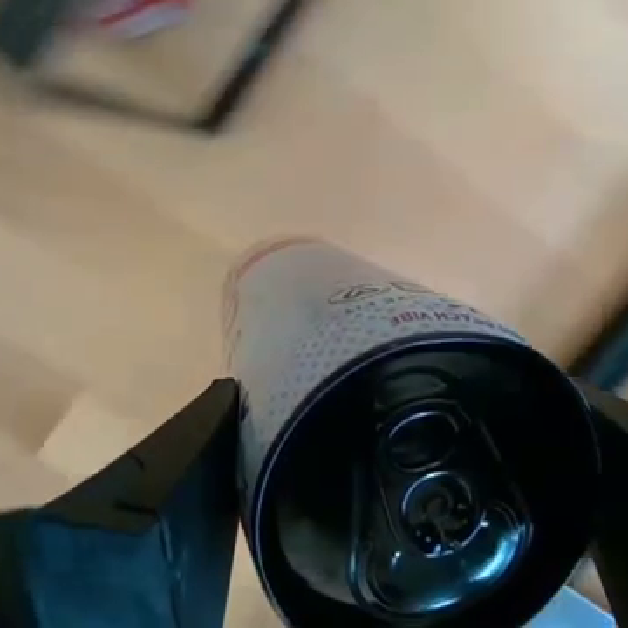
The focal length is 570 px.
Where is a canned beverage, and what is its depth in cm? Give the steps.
Position in the image: (417, 464)
Edge pixels: (240, 433), (589, 430)
Size in the image = √((589 - 240)² + (433 - 430)²) = 349 px
True size ≈ 5.4 cm
Distance from the camera = focal length × true size / size in the image = 570 × 5.4 / 349 = 8.8 cm
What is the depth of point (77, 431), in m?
0.28
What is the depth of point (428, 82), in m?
0.25
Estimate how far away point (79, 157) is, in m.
0.25
